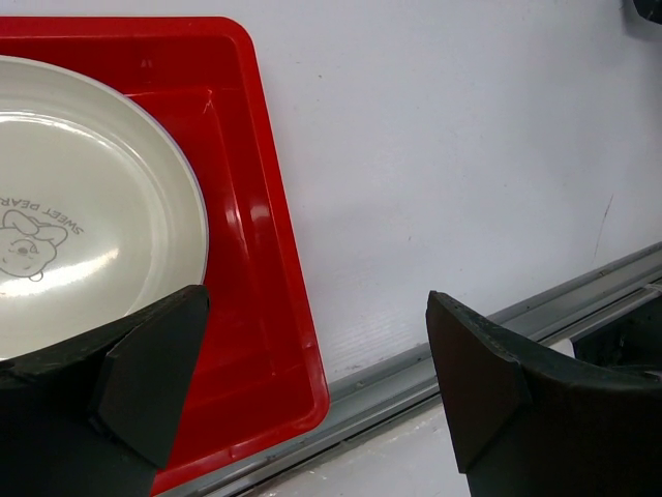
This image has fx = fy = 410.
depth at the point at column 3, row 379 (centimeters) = 6
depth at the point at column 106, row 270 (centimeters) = 26
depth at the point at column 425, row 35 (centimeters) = 42
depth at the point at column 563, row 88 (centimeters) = 51
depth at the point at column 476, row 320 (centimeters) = 11
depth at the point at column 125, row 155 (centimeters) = 26
